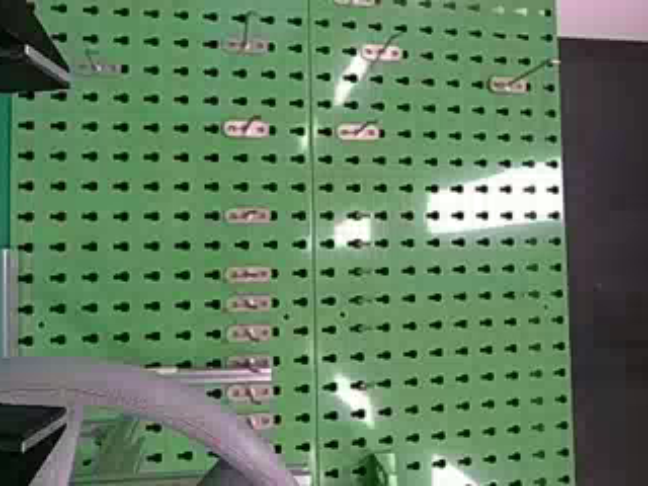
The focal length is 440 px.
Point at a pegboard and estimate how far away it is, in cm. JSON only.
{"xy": [408, 239], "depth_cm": 79.9}
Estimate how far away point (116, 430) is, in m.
0.449
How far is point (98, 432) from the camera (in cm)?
47.3
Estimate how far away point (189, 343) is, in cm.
73.3
